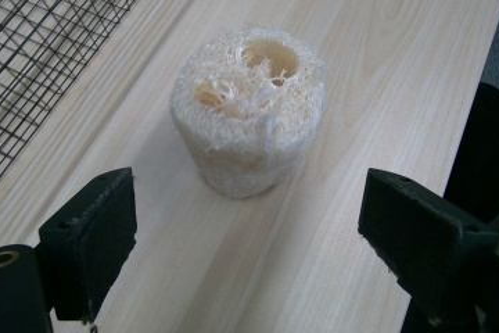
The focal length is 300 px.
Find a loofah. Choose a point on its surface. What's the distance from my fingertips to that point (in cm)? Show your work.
Where the fingertips would meet: pixel (247, 186), depth ≈ 11.4 cm
Loofah: pixel (247, 110), depth ≈ 11.0 cm
Ahead = object depth - fingertip depth = 11.0 - 11.4 = -0.4 cm
Right of the fingertips ≈ 0.0 cm
Down from the fingertips ≈ -2.8 cm
Distance = √(ahead² + right² + down²) = √((-0.4)² + 0.0² + (-2.8)²) = 2.8 cm
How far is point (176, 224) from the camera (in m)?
0.178
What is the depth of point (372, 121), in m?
0.195
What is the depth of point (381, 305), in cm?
16.4
